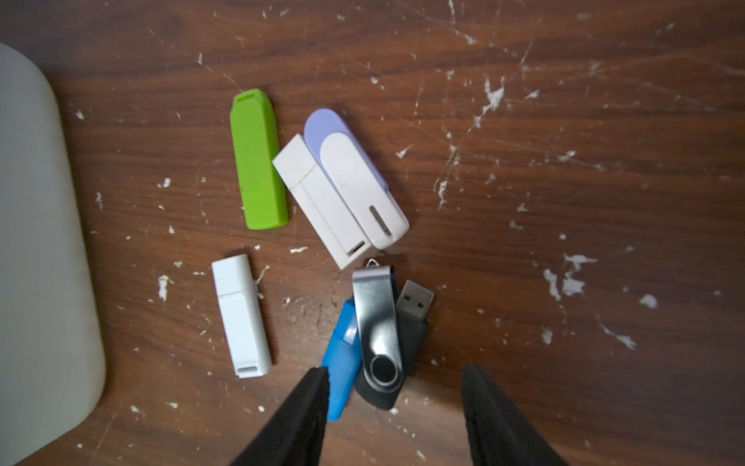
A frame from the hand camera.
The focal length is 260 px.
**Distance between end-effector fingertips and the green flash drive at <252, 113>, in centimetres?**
12.6 centimeters

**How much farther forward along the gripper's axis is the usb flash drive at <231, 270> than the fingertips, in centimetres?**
4.7 centimeters

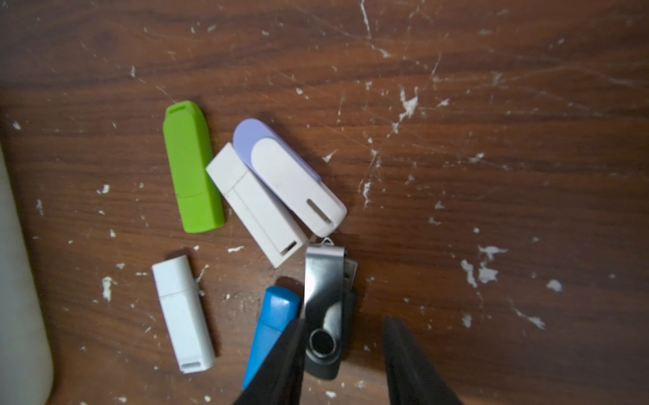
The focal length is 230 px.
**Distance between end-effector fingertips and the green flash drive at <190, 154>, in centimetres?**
10.7 centimeters

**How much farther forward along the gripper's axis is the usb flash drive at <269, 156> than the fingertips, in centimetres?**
3.7 centimeters

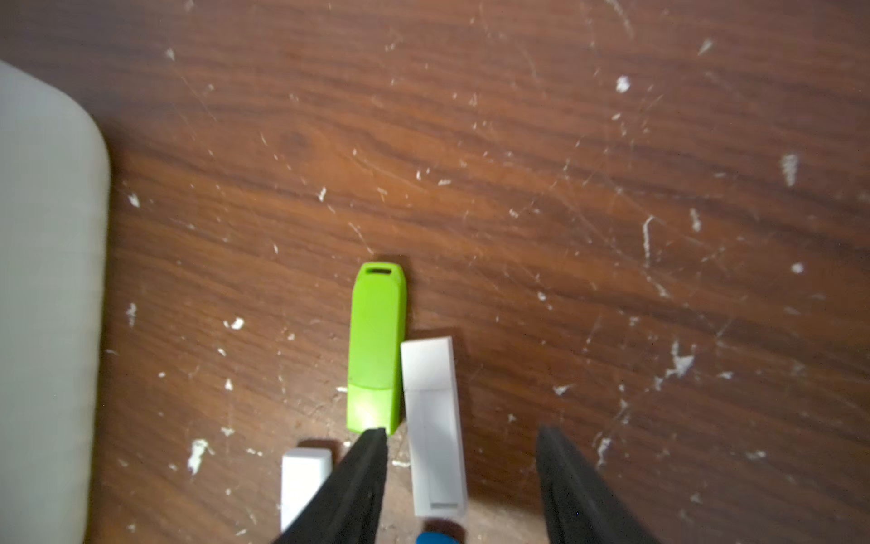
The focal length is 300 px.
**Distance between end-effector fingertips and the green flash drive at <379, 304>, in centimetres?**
5.4 centimeters

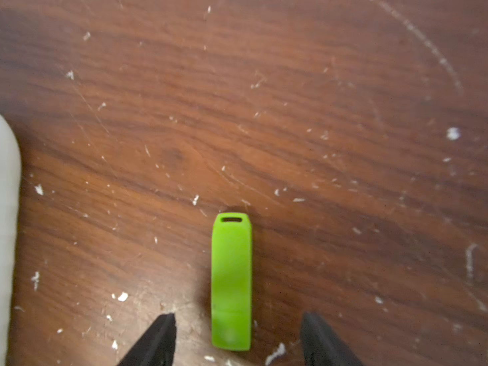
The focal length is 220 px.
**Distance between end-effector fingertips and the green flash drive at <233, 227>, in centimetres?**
4.0 centimeters

